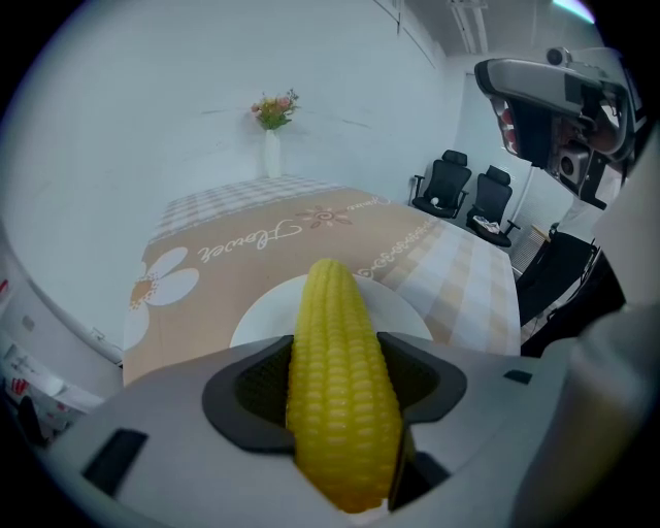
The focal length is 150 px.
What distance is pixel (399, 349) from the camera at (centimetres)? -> roughly 8 cm
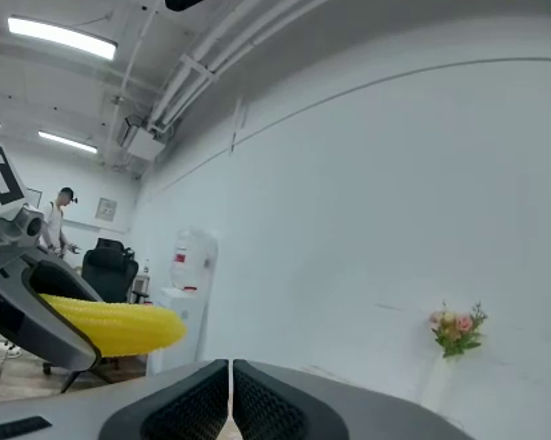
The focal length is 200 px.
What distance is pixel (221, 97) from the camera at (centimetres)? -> roughly 242 cm
